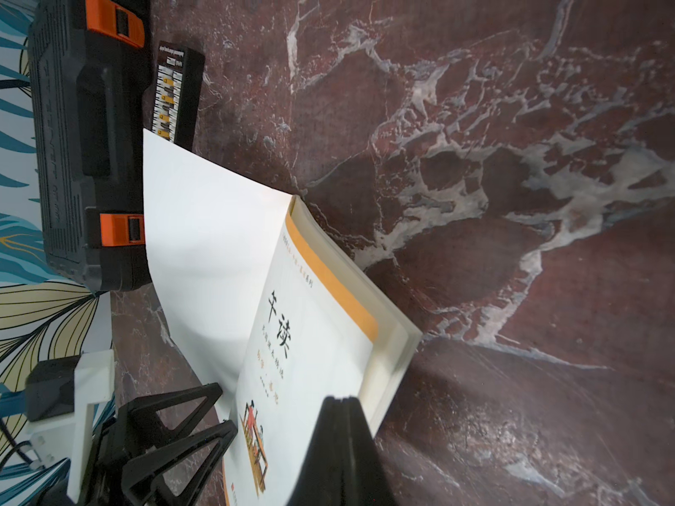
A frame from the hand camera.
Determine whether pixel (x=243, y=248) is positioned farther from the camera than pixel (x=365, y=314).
Yes
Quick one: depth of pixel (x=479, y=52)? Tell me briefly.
Maybe 5.8 inches.
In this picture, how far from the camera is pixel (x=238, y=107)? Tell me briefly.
Roughly 10.6 inches from the viewpoint.
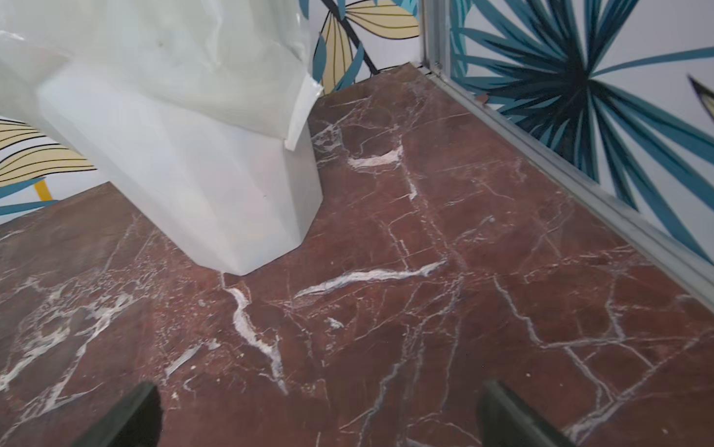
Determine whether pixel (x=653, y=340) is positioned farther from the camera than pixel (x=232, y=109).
Yes
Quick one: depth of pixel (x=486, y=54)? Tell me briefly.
Maybe 18.1 inches.
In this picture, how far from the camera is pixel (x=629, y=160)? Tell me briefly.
Roughly 13.0 inches from the viewpoint.
